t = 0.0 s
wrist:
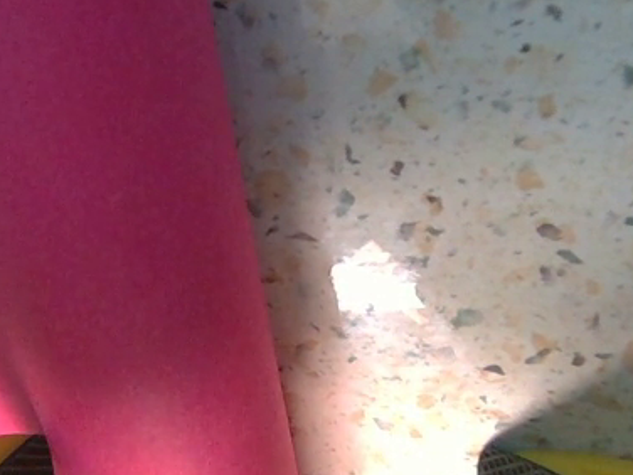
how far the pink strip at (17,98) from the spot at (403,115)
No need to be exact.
42 mm or so.
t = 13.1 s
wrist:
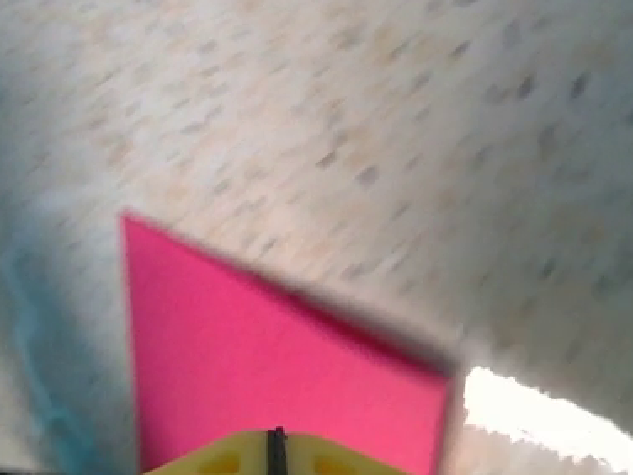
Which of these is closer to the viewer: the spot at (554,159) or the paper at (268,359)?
The spot at (554,159) is the nearer one.
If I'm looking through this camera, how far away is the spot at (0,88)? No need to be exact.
Estimated at 188 mm.
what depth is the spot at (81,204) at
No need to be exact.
The camera is 174 mm from the spot at (81,204).
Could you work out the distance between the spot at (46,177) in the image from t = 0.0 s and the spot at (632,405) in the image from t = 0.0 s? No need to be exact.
About 74 mm, straight-line.
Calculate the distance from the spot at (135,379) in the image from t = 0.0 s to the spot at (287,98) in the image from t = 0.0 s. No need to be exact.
roughly 39 mm
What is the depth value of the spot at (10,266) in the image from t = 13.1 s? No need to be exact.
222 mm from the camera.
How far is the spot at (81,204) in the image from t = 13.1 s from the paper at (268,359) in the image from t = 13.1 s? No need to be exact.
Straight line: 72 mm.
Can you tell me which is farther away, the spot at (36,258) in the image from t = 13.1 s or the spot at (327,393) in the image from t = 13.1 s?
That would be the spot at (36,258) in the image from t = 13.1 s.
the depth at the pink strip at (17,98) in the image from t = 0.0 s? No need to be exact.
The depth is 68 mm.
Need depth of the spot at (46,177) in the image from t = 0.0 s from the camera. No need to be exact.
It's roughly 71 mm from the lens.
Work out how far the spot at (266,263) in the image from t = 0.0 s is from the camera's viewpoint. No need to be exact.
Approximately 86 mm.
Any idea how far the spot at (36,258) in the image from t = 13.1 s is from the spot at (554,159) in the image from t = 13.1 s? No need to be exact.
Straight line: 170 mm.
